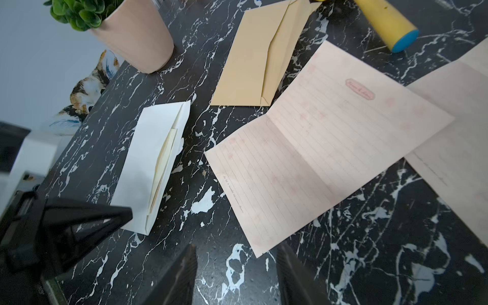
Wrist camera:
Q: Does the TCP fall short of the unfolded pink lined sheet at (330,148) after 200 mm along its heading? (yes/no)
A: no
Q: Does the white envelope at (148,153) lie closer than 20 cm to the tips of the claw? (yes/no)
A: no
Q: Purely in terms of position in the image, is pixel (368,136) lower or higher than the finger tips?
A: higher
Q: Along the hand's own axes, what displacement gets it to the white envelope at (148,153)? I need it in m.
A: 0.159 m to the left, 0.047 m down and 0.208 m forward
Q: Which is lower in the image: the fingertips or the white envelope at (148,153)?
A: the fingertips
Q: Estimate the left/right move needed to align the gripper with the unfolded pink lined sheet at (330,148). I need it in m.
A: 0.102 m to the right
